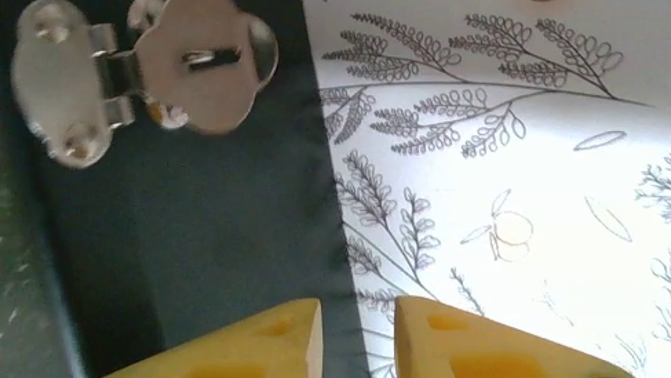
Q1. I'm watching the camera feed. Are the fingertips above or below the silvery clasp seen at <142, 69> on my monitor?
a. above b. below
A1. b.

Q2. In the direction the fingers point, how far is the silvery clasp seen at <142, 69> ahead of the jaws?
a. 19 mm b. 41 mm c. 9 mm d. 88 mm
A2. c.

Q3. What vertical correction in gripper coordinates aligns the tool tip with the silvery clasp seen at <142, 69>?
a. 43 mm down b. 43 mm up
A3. b.

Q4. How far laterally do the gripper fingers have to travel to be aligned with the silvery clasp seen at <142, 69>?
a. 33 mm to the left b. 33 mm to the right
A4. a.

